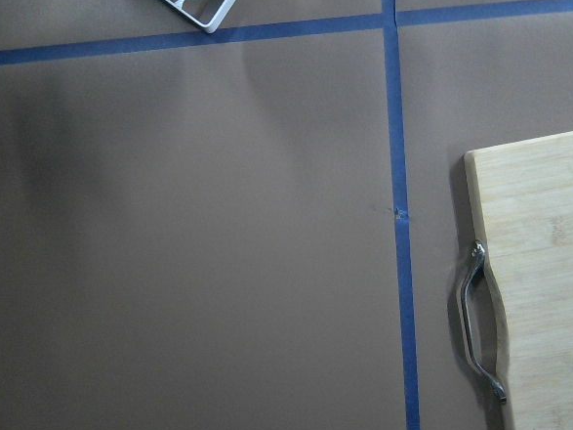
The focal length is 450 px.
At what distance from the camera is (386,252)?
322 mm

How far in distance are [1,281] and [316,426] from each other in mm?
254

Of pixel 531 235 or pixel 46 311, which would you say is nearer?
pixel 531 235

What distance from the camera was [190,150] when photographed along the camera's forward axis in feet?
1.054

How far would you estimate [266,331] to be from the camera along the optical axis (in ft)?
1.078

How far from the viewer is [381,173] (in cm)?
31.8

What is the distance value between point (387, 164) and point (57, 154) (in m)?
0.234

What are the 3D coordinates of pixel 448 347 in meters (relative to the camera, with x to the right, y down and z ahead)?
(0.116, 0.095, 0.325)

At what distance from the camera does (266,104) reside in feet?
1.041

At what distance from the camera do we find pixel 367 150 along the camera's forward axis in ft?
1.041

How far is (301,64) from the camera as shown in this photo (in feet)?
1.032

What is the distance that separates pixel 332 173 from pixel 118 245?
0.530ft

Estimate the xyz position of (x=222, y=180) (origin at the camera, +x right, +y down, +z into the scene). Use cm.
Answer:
(-4.6, -2.5, 32.2)

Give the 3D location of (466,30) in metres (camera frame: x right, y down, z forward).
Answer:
(0.122, -0.125, 0.309)

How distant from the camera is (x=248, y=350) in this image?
33.0 cm

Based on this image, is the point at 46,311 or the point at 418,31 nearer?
the point at 418,31

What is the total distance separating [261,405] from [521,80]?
29.3cm

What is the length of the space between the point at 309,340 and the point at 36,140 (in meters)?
0.242

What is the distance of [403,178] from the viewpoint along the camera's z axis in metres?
0.318

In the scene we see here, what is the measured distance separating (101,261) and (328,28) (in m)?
0.229
